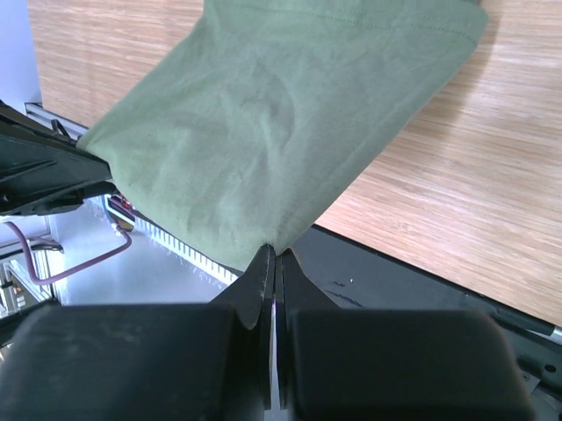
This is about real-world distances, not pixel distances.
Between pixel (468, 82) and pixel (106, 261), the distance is 25 in.
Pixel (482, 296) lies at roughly 11 in from the camera.
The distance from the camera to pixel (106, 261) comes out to 25 in.
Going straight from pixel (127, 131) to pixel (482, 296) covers 12 in.
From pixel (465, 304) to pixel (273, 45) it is 10 in.
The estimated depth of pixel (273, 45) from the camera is 11 in.
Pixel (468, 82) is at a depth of 9 in.
